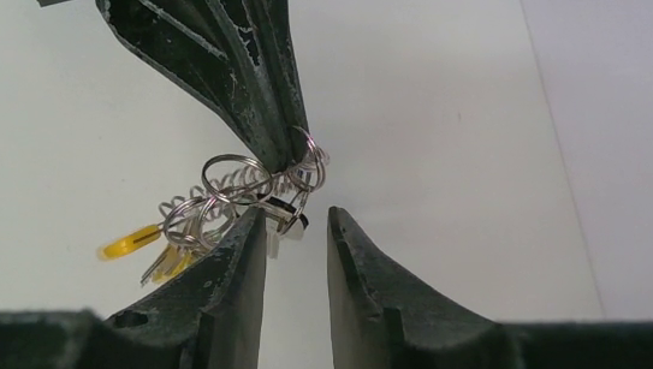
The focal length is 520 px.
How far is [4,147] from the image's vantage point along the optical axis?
1.168ft

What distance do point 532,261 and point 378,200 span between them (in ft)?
0.754

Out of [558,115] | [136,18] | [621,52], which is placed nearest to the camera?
[136,18]

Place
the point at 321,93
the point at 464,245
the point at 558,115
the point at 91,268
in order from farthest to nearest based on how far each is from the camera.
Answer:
the point at 558,115 > the point at 464,245 > the point at 321,93 > the point at 91,268

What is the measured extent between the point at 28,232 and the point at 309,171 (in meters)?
0.278

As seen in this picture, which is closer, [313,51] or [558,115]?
[313,51]

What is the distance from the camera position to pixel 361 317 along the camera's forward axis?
7.6 centimetres

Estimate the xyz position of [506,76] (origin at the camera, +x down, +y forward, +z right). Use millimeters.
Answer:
(-141, 675, 233)

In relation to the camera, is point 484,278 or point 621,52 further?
point 621,52

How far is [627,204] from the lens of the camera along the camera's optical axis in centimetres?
64.3

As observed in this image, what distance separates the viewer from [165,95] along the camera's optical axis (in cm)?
42.7

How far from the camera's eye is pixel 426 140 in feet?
1.895

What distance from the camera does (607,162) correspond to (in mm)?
655

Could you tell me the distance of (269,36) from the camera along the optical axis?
14.6 cm

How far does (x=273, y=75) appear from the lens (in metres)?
0.150

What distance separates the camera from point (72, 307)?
36.2 cm

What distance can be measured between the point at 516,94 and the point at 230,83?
1.952ft

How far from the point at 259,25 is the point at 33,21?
1.067 ft

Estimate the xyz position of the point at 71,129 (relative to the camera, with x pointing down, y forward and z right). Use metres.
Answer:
(-0.042, 0.382, -0.195)

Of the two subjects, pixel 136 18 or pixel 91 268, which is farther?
pixel 91 268

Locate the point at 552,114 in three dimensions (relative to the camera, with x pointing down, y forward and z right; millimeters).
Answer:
(-95, 709, 305)

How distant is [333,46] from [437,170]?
177 millimetres

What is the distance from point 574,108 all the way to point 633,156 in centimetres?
9.5
